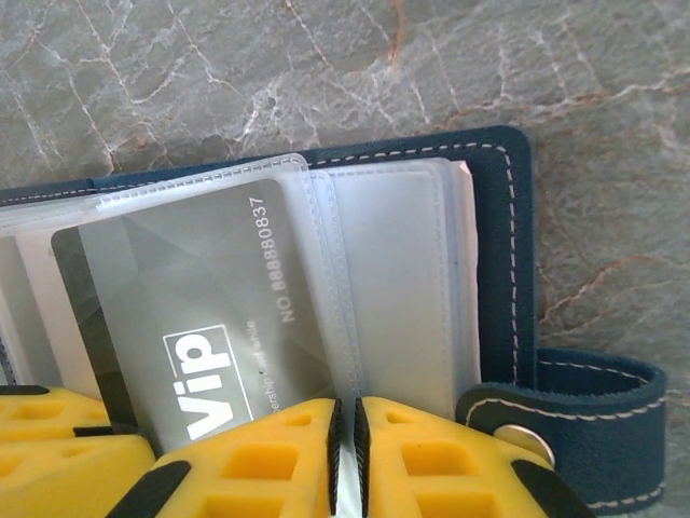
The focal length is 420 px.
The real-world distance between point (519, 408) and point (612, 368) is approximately 2 centimetres.
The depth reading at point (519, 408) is 7 centimetres.
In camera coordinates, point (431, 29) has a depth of 7 centimetres.
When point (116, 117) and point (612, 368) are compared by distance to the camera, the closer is point (612, 368).
